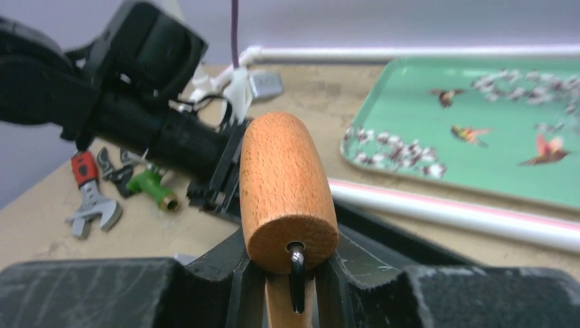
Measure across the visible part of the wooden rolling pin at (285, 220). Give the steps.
Physical size: about 2.7 cm
Edge pixels: (243, 227), (335, 212)
Size in pixels = sqrt((335 - 243)^2 + (227 - 212)^2) = 93 px
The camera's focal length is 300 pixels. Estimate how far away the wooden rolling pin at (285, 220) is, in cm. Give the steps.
Distance from the camera = focal length * physical size / size in pixels = 300 * 2.7 / 93 = 8.7 cm
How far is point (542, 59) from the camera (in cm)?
46.8
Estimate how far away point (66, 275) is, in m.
0.034
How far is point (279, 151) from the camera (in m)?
0.099
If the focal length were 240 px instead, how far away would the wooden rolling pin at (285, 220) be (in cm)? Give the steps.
Distance from the camera = focal length * physical size / size in pixels = 240 * 2.7 / 93 = 7.0 cm
